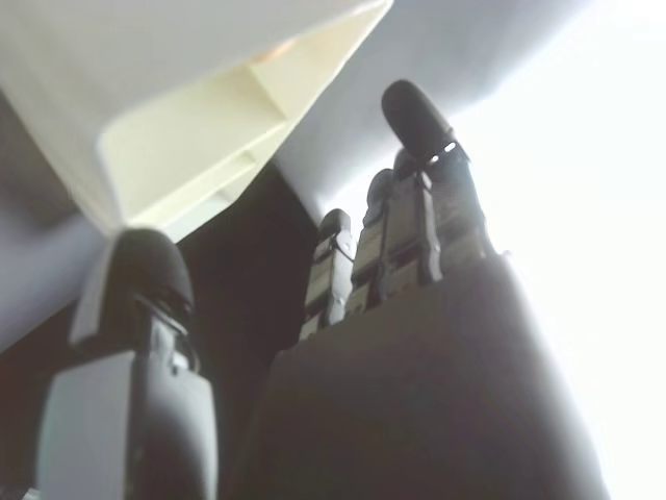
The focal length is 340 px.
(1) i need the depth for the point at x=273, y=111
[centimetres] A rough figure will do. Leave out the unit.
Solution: 25
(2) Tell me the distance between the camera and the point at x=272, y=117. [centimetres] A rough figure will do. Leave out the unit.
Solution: 24
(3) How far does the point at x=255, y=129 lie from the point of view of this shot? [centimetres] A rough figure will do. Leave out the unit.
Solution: 23
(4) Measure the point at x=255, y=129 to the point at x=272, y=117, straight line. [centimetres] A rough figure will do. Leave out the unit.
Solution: 2
